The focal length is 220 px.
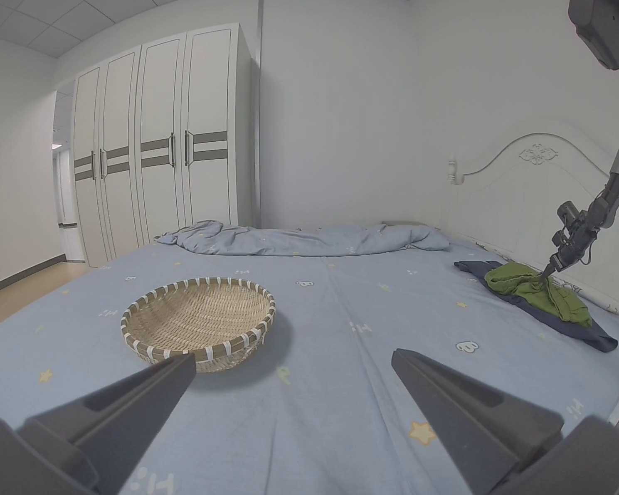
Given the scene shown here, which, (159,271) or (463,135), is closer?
(159,271)

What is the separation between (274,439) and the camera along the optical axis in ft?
0.65

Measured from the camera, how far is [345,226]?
1225 millimetres

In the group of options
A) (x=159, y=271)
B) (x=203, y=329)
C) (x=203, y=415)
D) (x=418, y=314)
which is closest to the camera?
(x=203, y=415)

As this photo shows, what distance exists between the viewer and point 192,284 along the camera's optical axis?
1.483 feet

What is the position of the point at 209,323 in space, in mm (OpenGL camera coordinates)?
(-207, -159, -407)

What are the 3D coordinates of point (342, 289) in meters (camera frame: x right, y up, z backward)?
(0.096, -0.120, -0.606)

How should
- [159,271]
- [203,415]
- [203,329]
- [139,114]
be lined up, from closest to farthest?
1. [203,415]
2. [203,329]
3. [159,271]
4. [139,114]

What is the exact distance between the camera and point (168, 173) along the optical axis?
1261 mm

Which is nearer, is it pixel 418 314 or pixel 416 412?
pixel 416 412

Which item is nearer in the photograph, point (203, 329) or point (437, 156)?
point (203, 329)

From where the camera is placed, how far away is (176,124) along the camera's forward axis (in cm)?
118.0

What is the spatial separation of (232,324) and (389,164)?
1.94 meters

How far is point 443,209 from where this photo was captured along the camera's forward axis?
1.51 meters

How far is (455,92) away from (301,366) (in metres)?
1.95

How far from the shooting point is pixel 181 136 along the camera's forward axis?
1206 millimetres

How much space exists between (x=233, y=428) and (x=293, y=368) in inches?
5.40

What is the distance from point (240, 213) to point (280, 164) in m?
0.62

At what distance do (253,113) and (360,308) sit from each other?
1.82 meters

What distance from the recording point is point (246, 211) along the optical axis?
5.425 feet

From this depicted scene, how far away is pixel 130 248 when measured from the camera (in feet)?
4.52

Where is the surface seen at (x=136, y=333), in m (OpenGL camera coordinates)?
(-0.302, -0.152, -0.293)

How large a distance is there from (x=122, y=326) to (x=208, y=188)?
1242 mm
